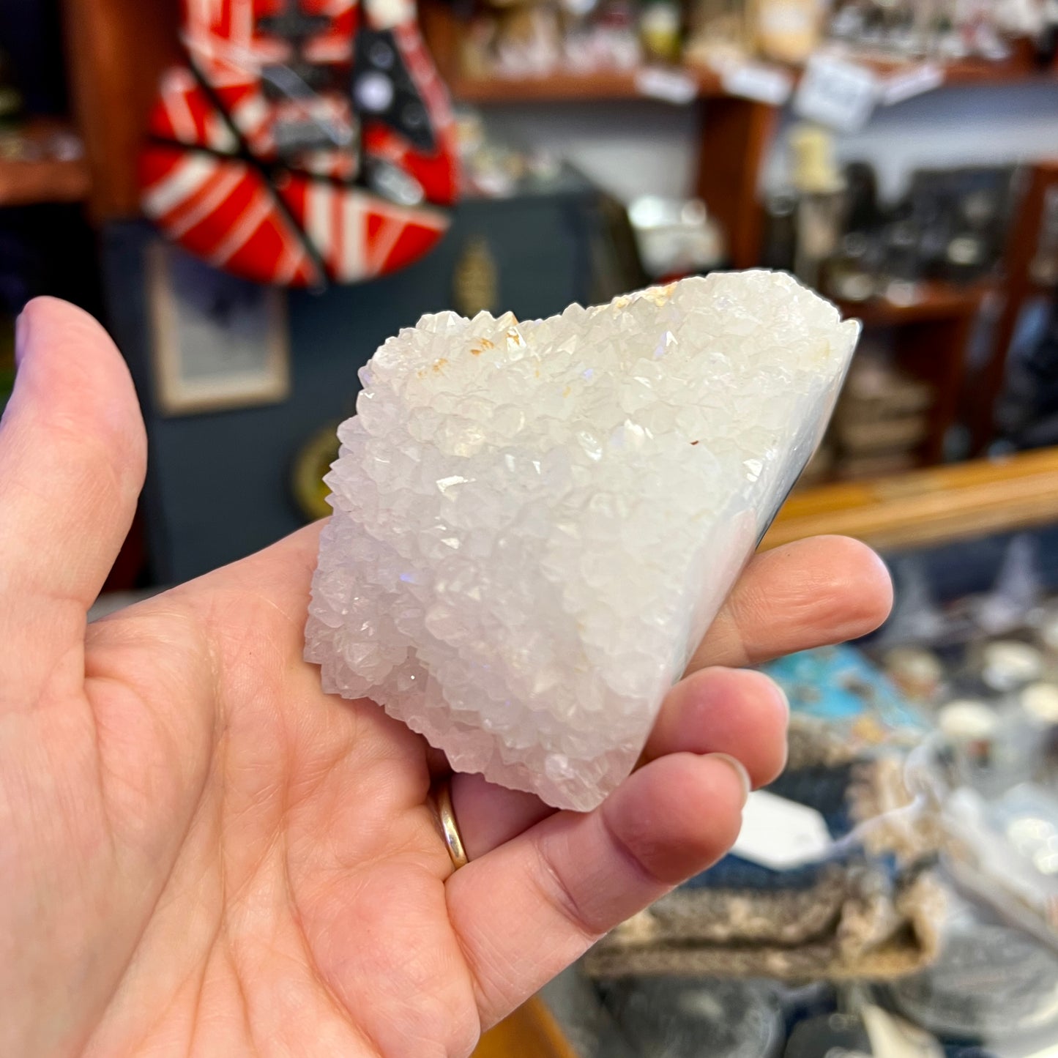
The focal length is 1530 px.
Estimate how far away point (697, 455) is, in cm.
23.4
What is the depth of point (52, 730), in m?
0.217
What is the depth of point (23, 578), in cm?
22.3
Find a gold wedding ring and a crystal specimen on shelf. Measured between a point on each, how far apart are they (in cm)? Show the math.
Gold wedding ring: at (449, 824), depth ≈ 25.2 cm
Crystal specimen on shelf: at (564, 516), depth ≈ 23.3 cm
Gap in the image plane ≈ 5.4 cm
Depth gap = 25.2 − 23.3 = 1.9 cm
Total distance = √(gap in the image plane² + depth gap²) = √(5.4² + 1.9²) = 5.7 cm
